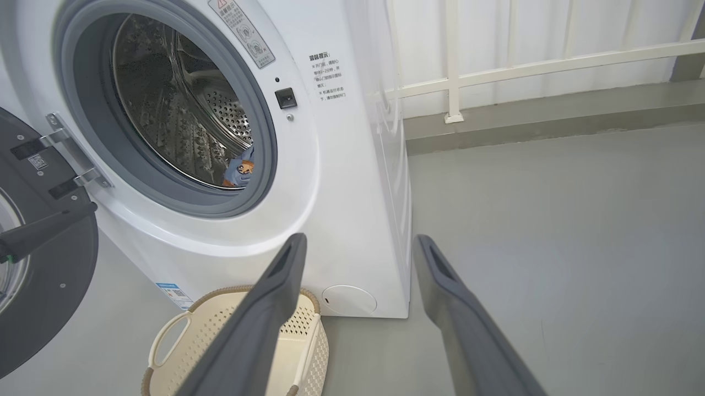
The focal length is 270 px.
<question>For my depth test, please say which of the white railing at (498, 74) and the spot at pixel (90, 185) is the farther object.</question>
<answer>The white railing at (498, 74) is the more distant one.</answer>
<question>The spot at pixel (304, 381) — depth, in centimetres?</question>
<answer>Close to 36.2 centimetres.</answer>
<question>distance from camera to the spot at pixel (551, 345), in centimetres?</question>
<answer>The camera is 42.4 centimetres from the spot at pixel (551, 345).</answer>
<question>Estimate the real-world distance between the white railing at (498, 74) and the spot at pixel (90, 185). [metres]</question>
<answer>roughly 1.155 metres</answer>
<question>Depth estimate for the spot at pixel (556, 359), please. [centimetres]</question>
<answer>It's 40.6 centimetres away.</answer>
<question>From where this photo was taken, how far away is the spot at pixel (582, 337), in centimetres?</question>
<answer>41.9 centimetres from the camera.</answer>
